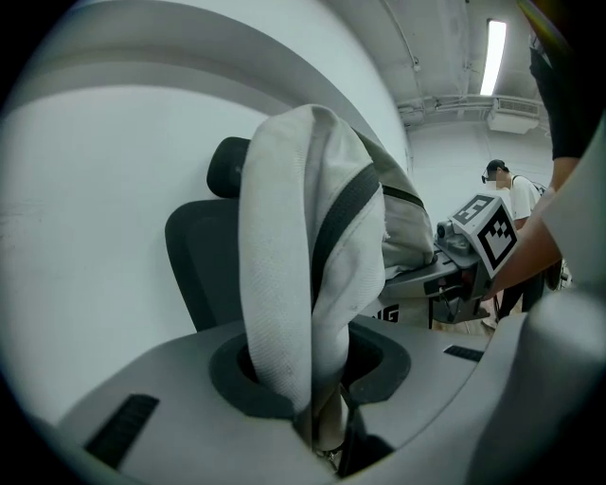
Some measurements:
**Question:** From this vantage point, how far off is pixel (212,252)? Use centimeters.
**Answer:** That's 27.2 cm.

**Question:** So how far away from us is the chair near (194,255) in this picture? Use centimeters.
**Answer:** That's 25.0 cm.

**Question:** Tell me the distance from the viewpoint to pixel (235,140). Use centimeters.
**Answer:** Looks like 27.8 cm.

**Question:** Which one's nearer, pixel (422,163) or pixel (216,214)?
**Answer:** Pixel (216,214) is closest.

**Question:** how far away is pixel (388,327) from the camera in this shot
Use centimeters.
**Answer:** I'd estimate 6.6 cm.

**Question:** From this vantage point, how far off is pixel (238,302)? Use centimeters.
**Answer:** About 30.0 cm from the camera.

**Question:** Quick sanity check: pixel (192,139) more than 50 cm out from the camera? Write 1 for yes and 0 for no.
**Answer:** 0

